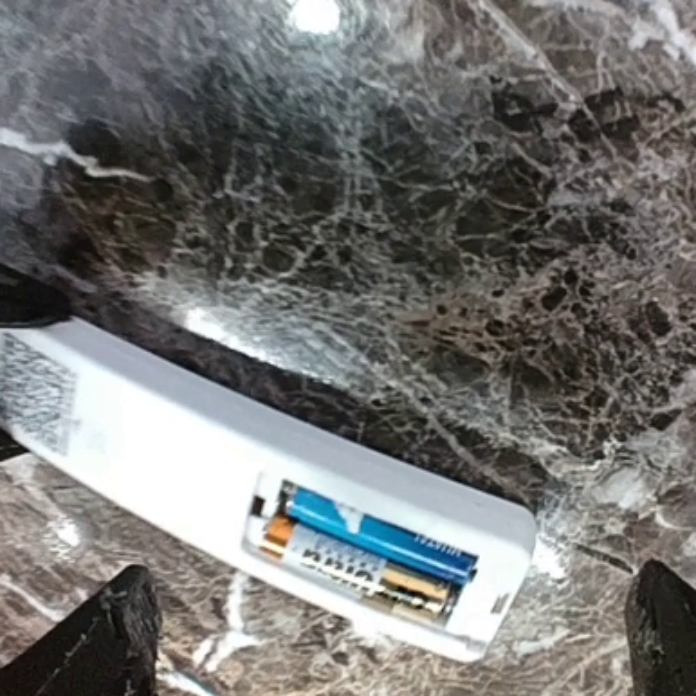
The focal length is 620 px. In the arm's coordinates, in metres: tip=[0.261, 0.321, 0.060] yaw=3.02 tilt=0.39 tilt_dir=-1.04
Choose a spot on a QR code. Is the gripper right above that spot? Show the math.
QR code: at (33, 386)
Where the gripper would land: (426, 524)
Gap right in the image ≈ -0.102 m
Gap up in the image ≈ 0.021 m
Image right, in the arm's axes = (cos(yaw), sin(yaw)) = (cos(3.02), sin(3.02)) = (-0.993, 0.121)
Image up, in the arm's axes = (-sin(yaw), cos(yaw)) = (-0.121, -0.993)
Move = gap right · image right + gap up · image up = -0.102 · (-0.993, 0.121) + 0.021 · (-0.121, -0.993) = (0.099, -0.033) m
New position = tip + move = (0.261, 0.321) + (0.099, -0.033) = (0.360, 0.288) m
Length of the move = √(0.099² + (-0.033)²) = 0.104 m
Lined up (within 0.02 m)? 0.104 ≥ 0.02, so no
